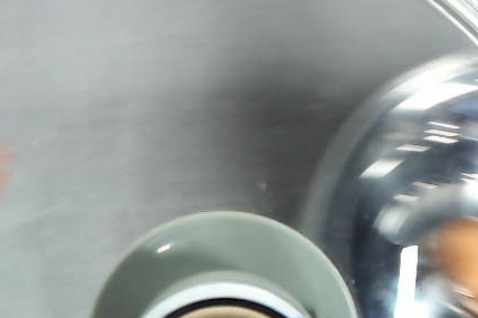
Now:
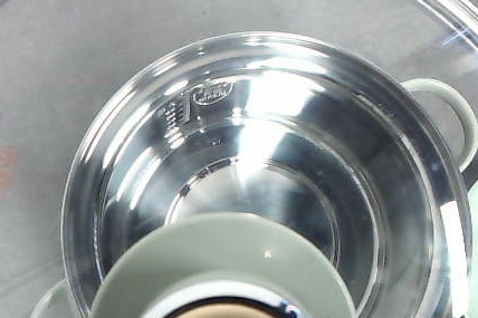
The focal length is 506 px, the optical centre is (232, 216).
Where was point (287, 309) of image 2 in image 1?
moved
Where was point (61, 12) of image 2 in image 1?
out of view
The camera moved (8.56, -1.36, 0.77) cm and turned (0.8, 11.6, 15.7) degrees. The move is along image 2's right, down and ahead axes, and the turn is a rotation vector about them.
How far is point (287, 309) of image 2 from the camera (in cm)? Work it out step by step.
Same point in image 1: it moved, so can't triangulate
Estimated depth ≈ 10.1 cm
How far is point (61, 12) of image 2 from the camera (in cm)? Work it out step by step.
Same point in image 1: out of view, so can't triangulate
Estimated depth ≈ 46.7 cm
